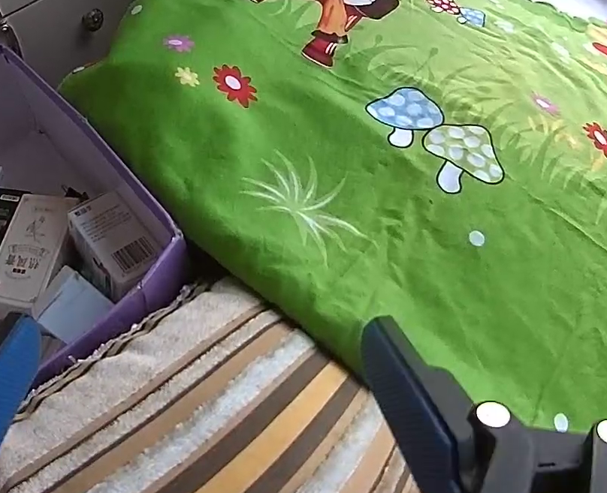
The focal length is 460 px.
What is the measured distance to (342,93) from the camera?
0.30 m

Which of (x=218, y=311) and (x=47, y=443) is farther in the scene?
(x=218, y=311)

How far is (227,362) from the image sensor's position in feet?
0.58

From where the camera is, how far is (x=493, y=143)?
0.946ft

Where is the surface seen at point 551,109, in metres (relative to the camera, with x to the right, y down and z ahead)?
(0.202, -0.098, 0.319)

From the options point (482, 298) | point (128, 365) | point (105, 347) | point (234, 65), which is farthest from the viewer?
point (234, 65)

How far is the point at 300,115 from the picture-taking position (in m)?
0.28

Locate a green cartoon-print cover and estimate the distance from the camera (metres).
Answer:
[493, 175], 0.274 metres

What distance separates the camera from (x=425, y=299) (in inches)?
8.92

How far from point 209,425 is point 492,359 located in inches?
5.55

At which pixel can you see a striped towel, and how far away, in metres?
[164,481], 0.123 metres

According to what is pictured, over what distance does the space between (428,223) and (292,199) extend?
0.253 ft

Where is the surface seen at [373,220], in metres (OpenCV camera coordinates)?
(0.038, -0.014, 0.250)

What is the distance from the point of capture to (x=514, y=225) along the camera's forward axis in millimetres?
255

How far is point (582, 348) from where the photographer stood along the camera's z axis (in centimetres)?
21.7

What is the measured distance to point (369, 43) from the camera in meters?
0.34

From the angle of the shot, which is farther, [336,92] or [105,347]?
[336,92]

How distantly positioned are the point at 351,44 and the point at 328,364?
252mm

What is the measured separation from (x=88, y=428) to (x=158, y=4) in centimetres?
29.6
